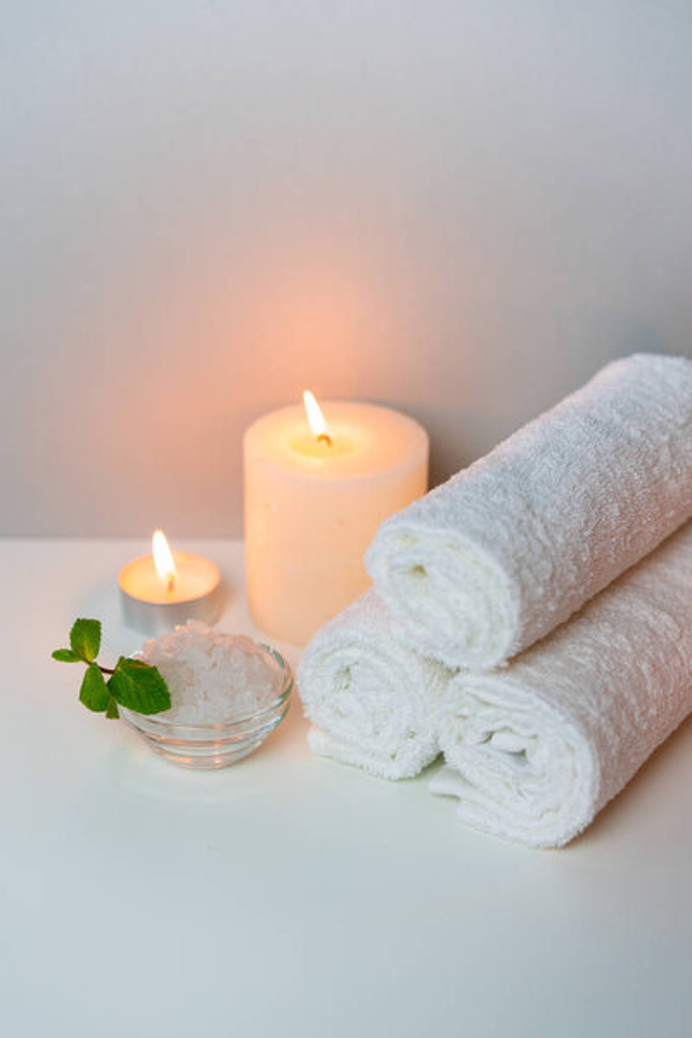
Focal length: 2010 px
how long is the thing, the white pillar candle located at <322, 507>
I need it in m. My estimate is 0.09 metres.
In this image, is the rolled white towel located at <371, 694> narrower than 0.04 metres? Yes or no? No
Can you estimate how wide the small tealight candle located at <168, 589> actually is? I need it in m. The small tealight candle located at <168, 589>: about 0.04 metres.
